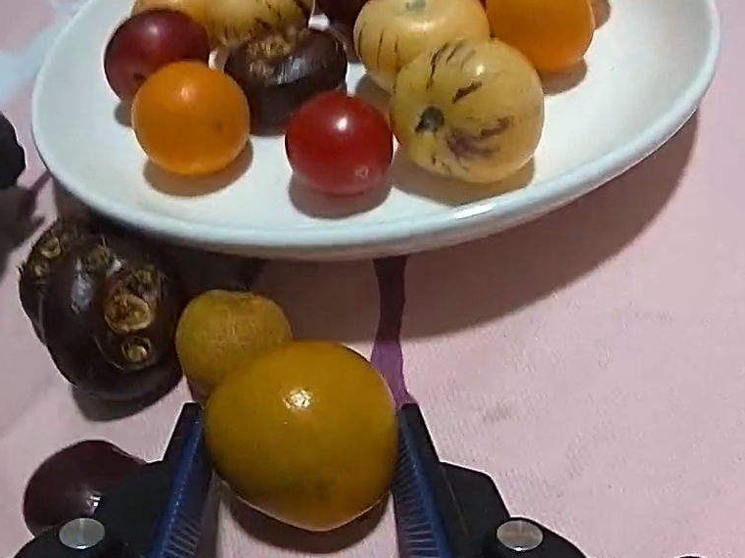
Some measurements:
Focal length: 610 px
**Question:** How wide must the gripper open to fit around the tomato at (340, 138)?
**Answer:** roughly 3.0 cm

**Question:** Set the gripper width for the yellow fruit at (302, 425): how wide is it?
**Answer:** 3.6 cm, roughly.

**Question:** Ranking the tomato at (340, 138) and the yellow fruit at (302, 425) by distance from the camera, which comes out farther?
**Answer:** My answer is the tomato.

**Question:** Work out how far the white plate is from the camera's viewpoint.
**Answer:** Approximately 17.2 cm.

